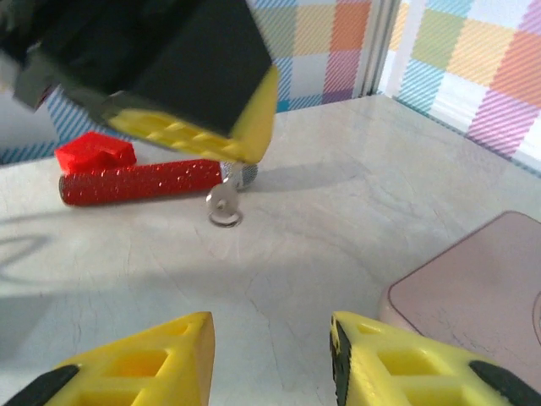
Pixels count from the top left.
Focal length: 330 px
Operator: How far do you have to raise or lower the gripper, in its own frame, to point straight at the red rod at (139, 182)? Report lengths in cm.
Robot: 8.0 cm down
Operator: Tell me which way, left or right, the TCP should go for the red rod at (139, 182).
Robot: Left
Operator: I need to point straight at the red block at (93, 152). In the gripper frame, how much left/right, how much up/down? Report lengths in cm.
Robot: 22.9 cm left, then 5.8 cm down
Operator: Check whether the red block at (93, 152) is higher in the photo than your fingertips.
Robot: Yes
